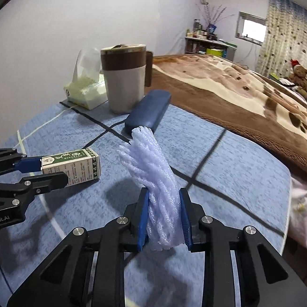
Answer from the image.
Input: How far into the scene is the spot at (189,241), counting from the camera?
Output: About 6.4 centimetres.
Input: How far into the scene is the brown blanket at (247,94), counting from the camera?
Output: About 55.2 centimetres.
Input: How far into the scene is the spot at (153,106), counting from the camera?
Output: About 27.5 centimetres.
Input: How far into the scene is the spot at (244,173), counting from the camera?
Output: About 19.0 centimetres.
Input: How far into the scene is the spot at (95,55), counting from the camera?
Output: About 24.7 centimetres.
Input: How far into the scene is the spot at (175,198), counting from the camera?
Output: About 10.3 centimetres.
